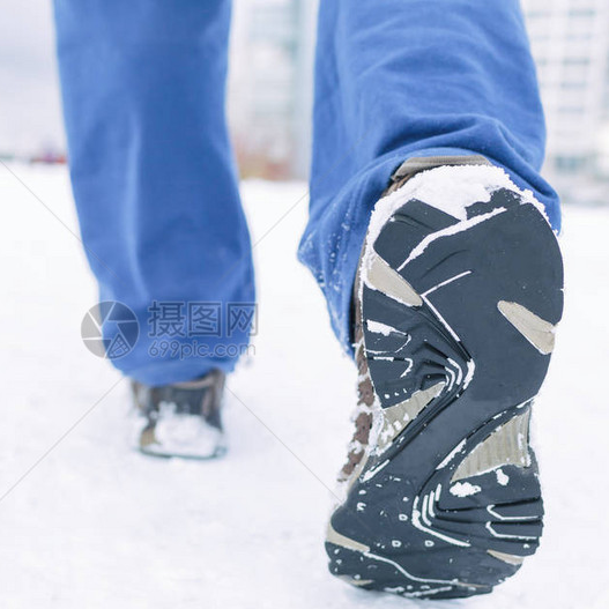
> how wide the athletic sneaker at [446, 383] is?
~0.101m.
